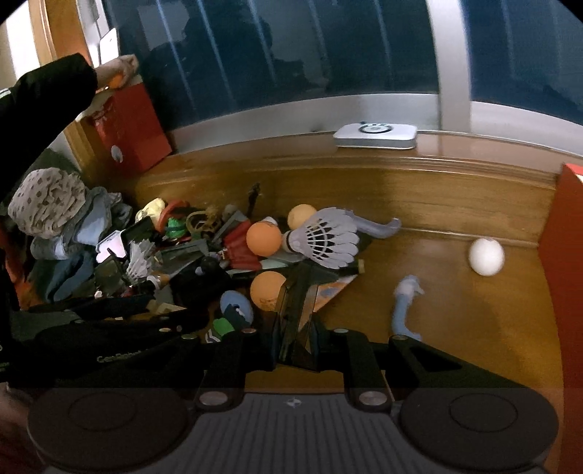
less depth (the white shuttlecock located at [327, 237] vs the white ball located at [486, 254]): The white ball.
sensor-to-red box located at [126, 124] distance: 43 cm.
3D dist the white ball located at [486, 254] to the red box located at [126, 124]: 64 cm.
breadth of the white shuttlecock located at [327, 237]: 6 cm.
